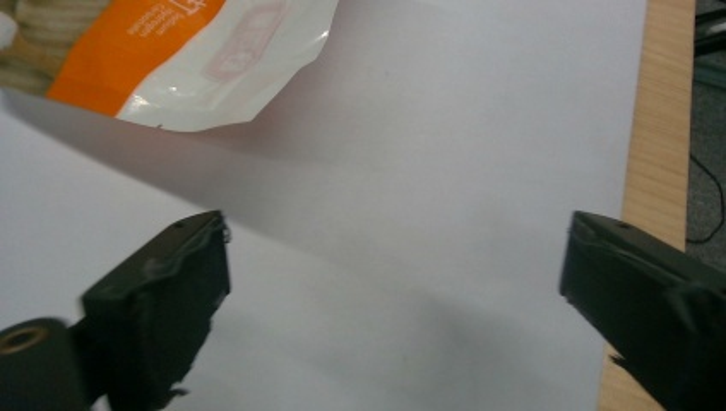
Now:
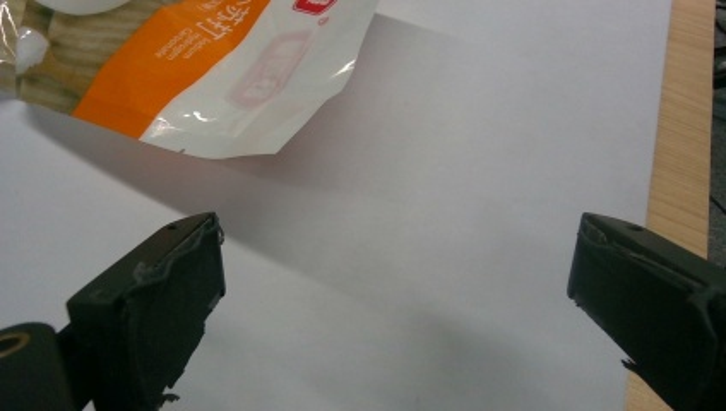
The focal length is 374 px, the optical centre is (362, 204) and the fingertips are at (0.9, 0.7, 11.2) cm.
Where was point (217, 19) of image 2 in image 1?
out of view
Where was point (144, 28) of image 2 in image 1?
[115, 5]
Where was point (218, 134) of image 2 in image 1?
[194, 108]
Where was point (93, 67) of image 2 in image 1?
[64, 47]
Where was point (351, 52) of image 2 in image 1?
[326, 20]
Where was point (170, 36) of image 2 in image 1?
[142, 13]
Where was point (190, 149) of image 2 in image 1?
[167, 124]
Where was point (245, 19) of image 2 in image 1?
out of view
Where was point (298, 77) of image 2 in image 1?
[273, 48]
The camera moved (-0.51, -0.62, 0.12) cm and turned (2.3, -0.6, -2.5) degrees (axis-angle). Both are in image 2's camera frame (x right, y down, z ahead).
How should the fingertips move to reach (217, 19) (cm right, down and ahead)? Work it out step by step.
Match in image 1: out of view, so can't triangulate
Depth ≈ 16.9 cm
Right of the camera = (x − centre x) × depth ÷ focal length = (217 − 362) × 16.9 ÷ 374 = -6.6 cm
Down from the camera = (y − centre y) × depth ÷ focal length = (19 − 204) × 16.9 ÷ 374 = -8.4 cm
Offset = (right, down, depth) − fingertips = (-6.6, -8.4, 16.9) − (0.9, 0.7, 11.2) = (-7.5, -9.1, 5.7) cm
Is that point where the fingertips would close? no
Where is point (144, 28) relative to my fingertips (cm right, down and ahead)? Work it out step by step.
Match in image 1: (115, 5)
Lens distortion: small
Corrected for the turn = (115, 5) rotated by (-2.3, 0.6, 2.5) degrees = (134, 15)
Disparity in y = 15 − 28 = -13 px
Pixels from centre = 15 − 204 = -189 px
Depth = (focal length × move down − pixels from centre × move ahead) ÷ disparity = (374 × (-0.62) − (-189) × 0.12) ÷ (-13) = (-231.88 − (-22.68)) ÷ (-13) = -209.2 ÷ (-13) = 16.1 cm
Right of the camera ≈ -9.5 cm
Down from the camera ≈ -7.7 cm
Offset = (right, down, depth) − fingertips = (-9.5, -7.7, 16.1) − (0.9, 0.7, 11.2) = (-10.4, -8.4, 4.9) cm
Is that point where the fingertips would close? no
